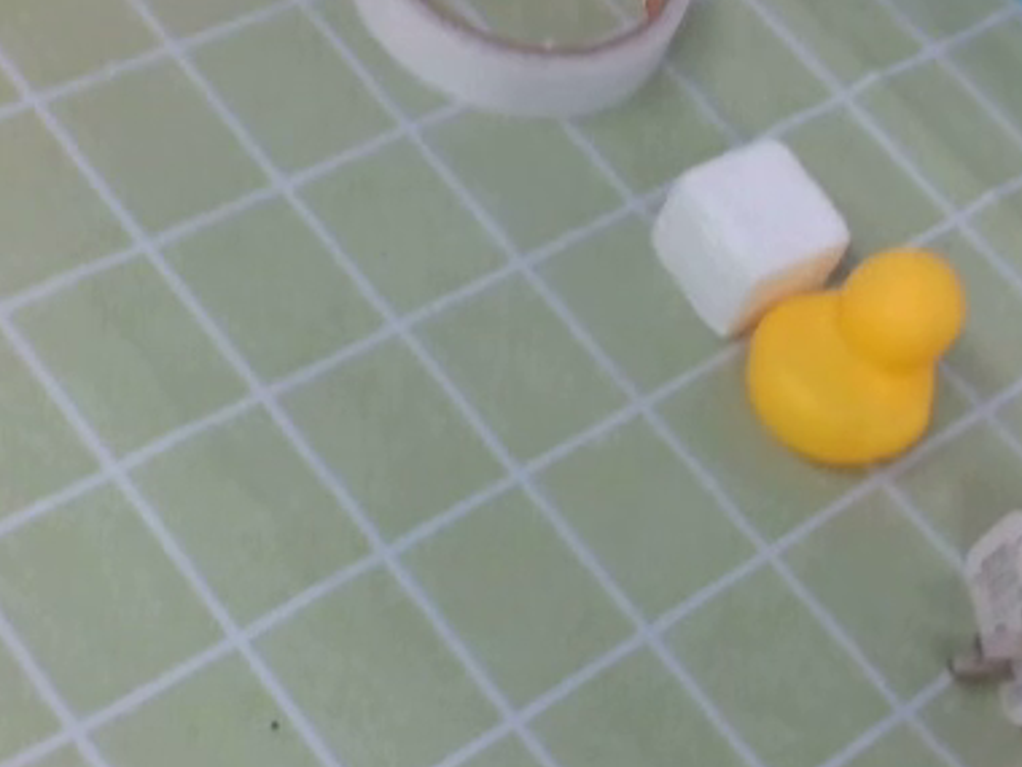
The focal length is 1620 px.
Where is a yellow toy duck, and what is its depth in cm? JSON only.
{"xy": [845, 361], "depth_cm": 40.1}
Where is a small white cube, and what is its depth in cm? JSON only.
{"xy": [749, 235], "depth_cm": 41.2}
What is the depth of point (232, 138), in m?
0.419
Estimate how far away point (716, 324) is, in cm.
42.7
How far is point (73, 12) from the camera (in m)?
0.425
